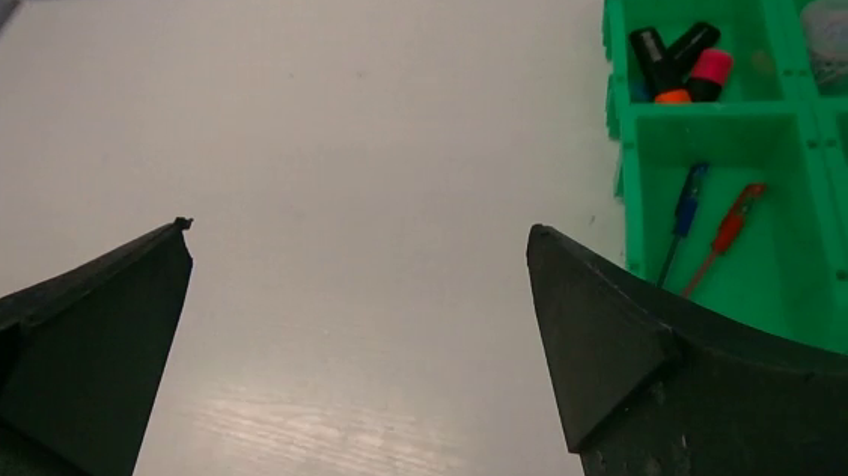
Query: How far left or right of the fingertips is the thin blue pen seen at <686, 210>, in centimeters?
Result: Around 23.7 cm to the right.
